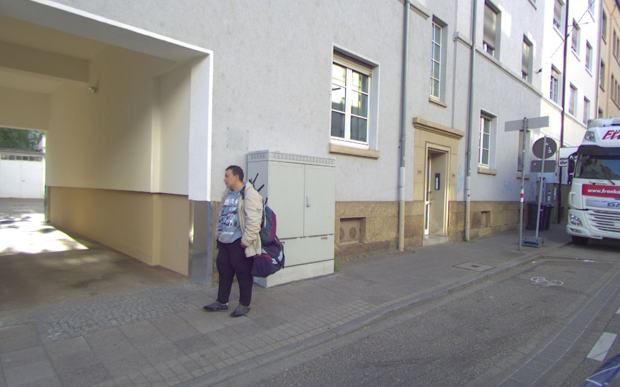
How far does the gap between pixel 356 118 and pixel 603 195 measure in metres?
7.70

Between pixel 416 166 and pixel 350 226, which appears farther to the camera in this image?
pixel 416 166

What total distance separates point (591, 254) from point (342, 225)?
21.0 feet

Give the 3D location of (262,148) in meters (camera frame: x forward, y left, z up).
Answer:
(5.29, 0.67, 0.62)

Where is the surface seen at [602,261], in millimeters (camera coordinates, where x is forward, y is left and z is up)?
(8415, -6468, -1455)

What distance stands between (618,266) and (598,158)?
4192mm

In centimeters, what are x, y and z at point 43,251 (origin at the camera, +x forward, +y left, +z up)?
(693, 506, -107)

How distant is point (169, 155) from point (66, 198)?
6951mm

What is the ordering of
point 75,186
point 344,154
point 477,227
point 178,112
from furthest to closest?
point 477,227
point 75,186
point 344,154
point 178,112

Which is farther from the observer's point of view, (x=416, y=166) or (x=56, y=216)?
(x=56, y=216)

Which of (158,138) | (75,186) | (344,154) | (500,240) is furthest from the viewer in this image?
(500,240)

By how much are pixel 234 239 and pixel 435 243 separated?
6.78 metres

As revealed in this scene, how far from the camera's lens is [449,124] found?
10166 millimetres

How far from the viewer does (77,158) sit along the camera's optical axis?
31.2 ft

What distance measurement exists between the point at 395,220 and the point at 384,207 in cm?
49

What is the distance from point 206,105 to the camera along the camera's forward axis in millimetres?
5071

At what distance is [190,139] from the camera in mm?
5252

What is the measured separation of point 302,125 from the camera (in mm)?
6244

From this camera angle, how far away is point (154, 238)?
6245 mm

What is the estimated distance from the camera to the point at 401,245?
832 centimetres

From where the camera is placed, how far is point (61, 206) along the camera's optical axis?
36.8ft

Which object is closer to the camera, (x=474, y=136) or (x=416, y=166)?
(x=416, y=166)

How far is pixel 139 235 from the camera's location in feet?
22.1
